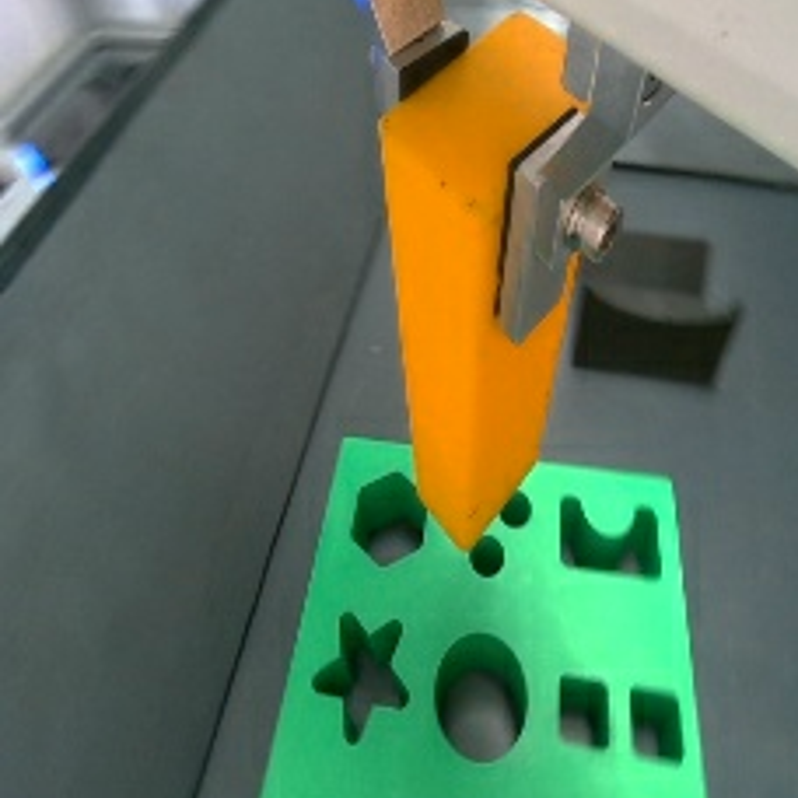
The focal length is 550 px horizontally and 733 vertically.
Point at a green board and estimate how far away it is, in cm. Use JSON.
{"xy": [572, 607], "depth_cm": 33.0}
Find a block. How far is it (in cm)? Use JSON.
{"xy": [477, 400], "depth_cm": 15.9}
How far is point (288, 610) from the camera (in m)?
0.388
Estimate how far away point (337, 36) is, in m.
0.600
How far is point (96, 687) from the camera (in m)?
0.306
